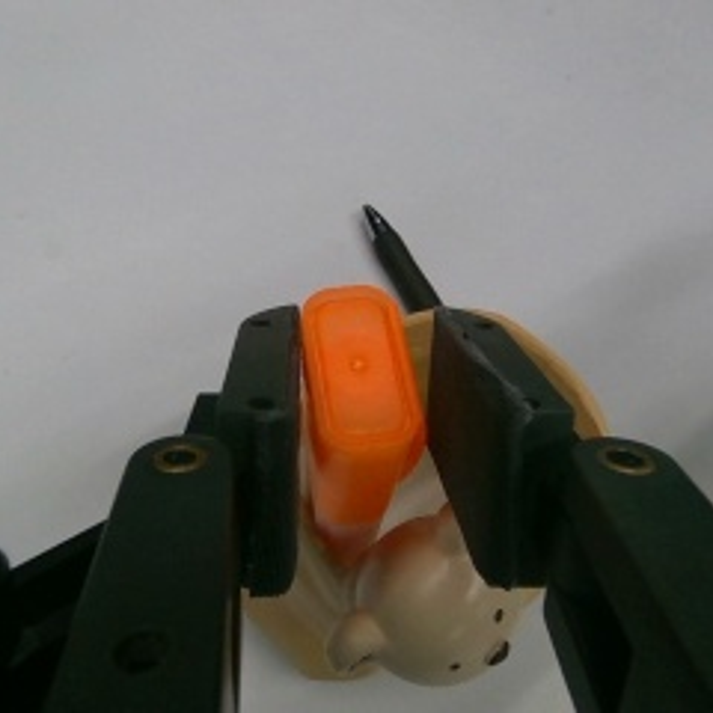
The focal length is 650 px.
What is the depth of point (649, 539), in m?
0.060
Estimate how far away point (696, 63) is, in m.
0.347
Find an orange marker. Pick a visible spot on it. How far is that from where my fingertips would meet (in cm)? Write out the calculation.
Where the fingertips would meet: pixel (378, 368), depth ≈ 11.2 cm
Orange marker: pixel (366, 423), depth ≈ 9.0 cm
Ahead = object depth - fingertip depth = 9.0 - 11.2 = -2.2 cm
Right of the fingertips ≈ -0.3 cm
Down from the fingertips ≈ 0.7 cm
Distance = √(ahead² + right² + down²) = √((-2.2)² + (-0.3)² + 0.7²) = 2.3 cm
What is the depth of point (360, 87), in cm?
29.5
